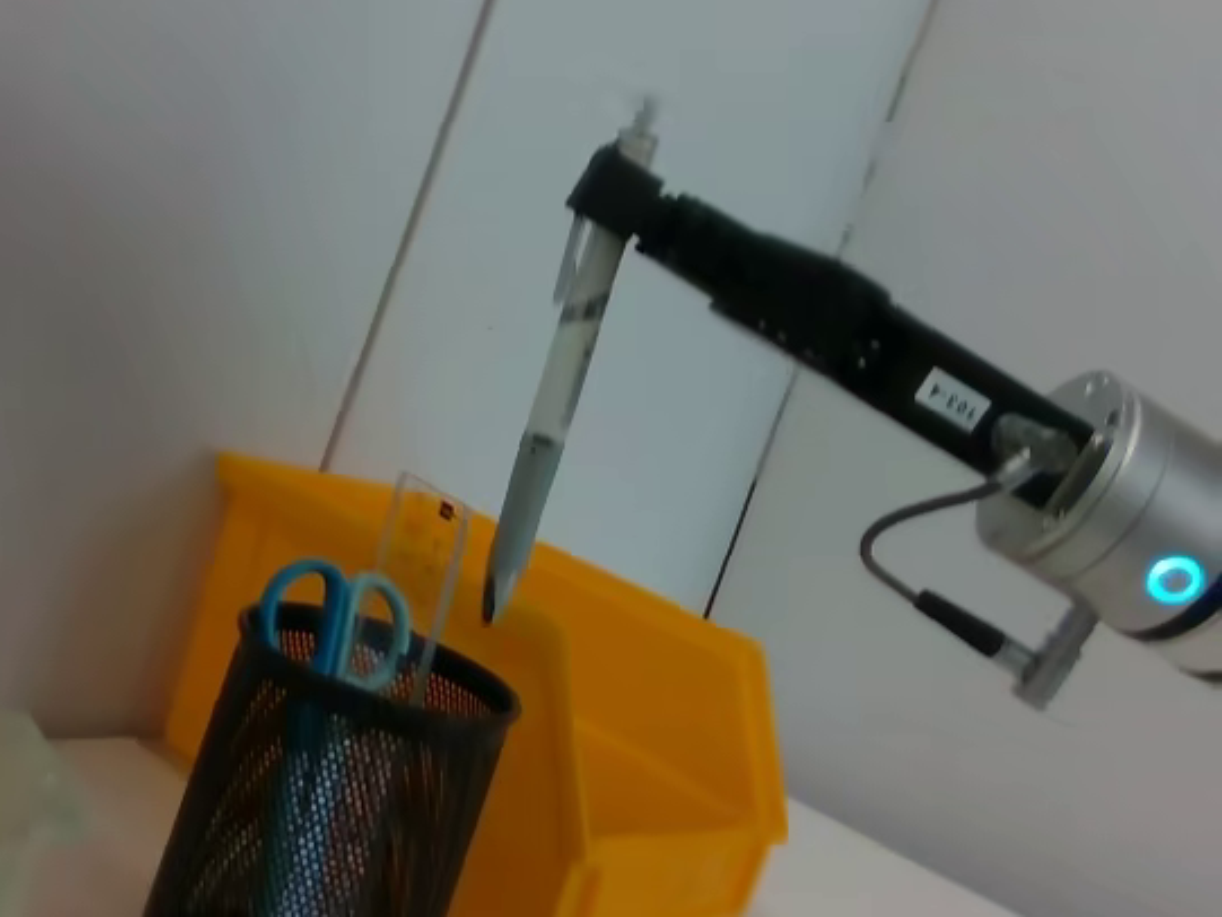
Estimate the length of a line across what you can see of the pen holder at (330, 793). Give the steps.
Real size: about 7.6 cm
Edge pixels: (199, 750), (470, 839)
Size in pixels = sqrt((470 - 199)^2 + (839 - 750)^2) = 285 px
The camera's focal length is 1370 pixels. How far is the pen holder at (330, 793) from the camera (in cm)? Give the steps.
Distance from the camera = focal length * real size / size in pixels = 1370 * 7.6 / 285 = 36.5 cm
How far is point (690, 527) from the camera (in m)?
0.856
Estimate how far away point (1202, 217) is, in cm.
78.8
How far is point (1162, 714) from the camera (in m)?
0.763
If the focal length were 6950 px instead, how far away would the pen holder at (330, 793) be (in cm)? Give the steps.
Distance from the camera = focal length * real size / size in pixels = 6950 * 7.6 / 285 = 185.3 cm
